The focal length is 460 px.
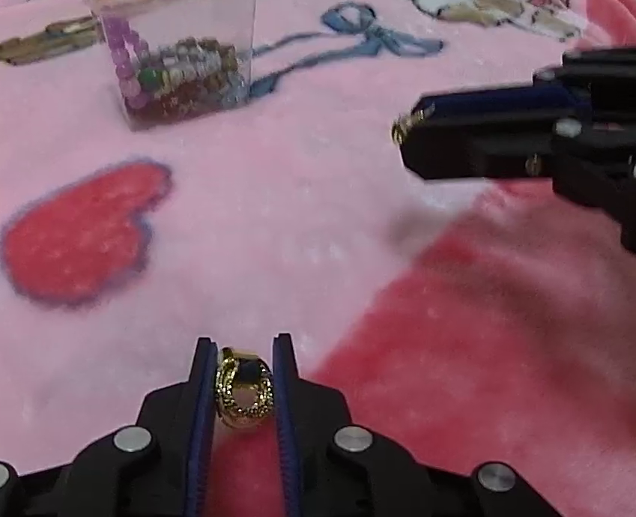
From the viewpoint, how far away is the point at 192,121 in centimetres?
22.9

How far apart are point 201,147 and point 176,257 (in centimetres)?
7.5

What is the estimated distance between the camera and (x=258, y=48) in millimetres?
314

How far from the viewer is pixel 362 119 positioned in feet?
0.754

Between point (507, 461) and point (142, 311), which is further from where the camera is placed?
point (142, 311)

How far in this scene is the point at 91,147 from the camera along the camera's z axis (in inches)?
8.28

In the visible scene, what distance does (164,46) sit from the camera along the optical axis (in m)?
0.206

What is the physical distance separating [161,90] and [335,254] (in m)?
0.135

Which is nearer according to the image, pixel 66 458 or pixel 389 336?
pixel 66 458

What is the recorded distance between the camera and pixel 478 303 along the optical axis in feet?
0.505

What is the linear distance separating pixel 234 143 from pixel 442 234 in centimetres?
10.5

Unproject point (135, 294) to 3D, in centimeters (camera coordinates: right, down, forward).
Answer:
(-5.9, 1.2, 14.2)

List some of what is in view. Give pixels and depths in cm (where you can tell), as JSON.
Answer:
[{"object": "gold earring", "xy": [242, 393], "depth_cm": 11.6}, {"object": "clear plastic box", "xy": [182, 55]}]

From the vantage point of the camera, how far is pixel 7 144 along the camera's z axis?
21.4 cm

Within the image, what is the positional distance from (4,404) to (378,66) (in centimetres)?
27.8

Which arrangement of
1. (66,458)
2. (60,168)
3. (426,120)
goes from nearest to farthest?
(66,458) < (426,120) < (60,168)

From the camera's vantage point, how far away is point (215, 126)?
224mm

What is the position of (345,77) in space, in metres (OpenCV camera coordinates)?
(0.019, -0.110, 0.269)
